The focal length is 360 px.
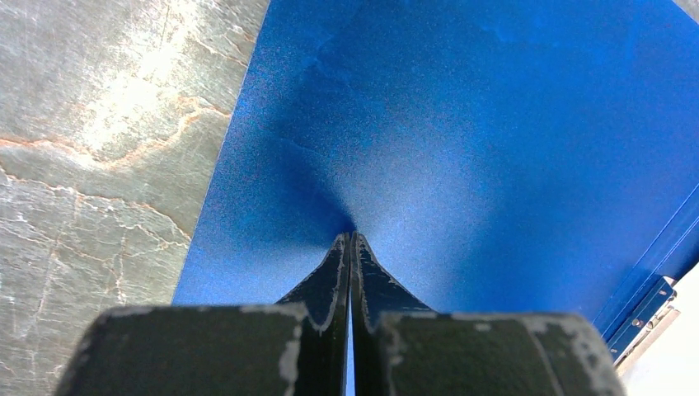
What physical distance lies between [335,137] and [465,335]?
0.356ft

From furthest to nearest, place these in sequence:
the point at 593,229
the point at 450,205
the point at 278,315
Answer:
1. the point at 593,229
2. the point at 450,205
3. the point at 278,315

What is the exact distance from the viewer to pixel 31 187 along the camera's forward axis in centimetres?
11.5

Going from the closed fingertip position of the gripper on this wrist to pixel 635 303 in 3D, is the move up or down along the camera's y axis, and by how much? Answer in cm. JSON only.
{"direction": "down", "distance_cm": 4.6}

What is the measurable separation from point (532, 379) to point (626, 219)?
0.205 metres

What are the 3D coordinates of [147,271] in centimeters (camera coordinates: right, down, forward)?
(-8.0, 2.8, 13.6)

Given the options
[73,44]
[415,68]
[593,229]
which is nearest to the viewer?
[73,44]

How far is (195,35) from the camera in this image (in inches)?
4.30

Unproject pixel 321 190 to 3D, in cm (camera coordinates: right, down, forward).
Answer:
(-1.3, -0.4, 14.1)

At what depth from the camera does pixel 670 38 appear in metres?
0.150

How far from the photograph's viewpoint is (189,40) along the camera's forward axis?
4.31 inches

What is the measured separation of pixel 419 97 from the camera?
135 mm

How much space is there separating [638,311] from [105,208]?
0.945 ft

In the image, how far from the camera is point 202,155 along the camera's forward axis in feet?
0.407

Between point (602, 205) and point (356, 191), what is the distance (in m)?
0.131

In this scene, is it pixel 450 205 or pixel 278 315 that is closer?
pixel 278 315

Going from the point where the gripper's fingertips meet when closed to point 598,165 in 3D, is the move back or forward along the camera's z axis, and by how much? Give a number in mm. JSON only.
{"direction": "forward", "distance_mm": 20}

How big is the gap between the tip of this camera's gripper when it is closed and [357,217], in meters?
0.011

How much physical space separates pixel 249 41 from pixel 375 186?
2.75 inches

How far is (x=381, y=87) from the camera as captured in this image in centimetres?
13.0

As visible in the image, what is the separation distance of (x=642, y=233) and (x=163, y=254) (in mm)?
239

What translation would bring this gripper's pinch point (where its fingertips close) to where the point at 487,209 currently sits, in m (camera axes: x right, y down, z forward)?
(0.063, -0.013, 0.016)

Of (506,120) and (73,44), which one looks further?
(506,120)

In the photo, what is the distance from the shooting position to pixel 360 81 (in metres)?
0.127

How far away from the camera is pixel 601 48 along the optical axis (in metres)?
0.144

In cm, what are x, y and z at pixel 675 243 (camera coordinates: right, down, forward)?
(18.5, 2.5, 20.4)
